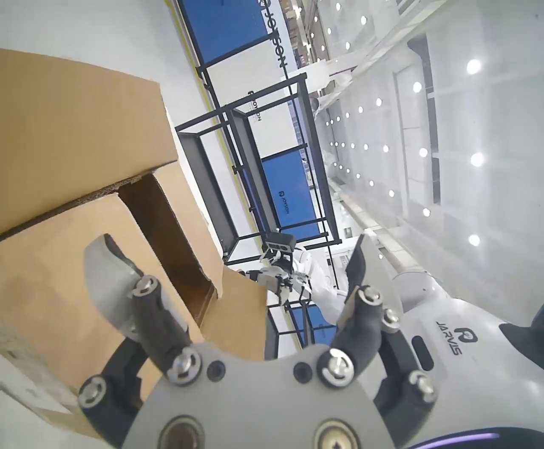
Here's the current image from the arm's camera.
**How far does point x=453, y=71 lie from the point of view of this shot?**
Its depth is about 3.20 m.

**Estimate the distance that separates point x=431, y=94 and point x=340, y=33.**
Somewhere around 2.31 m.

**Is it the case that point x=411, y=175 is closer to the camera than point x=431, y=94?**
No

**Say whether point x=429, y=225 is located less than 2.1 m from the camera that shot this.**
No

**How far does the camera sit from point x=340, y=33?**
About 4.15 m.

**Not the pixel distance, the real one: how far is point x=388, y=103 from point x=411, y=175?**
Roughly 1.80 m.

**11 m: is point x=388, y=103 farther than that from the camera?**
No

**How far back from the lens is point x=340, y=194?**
About 6.35 m from the camera.

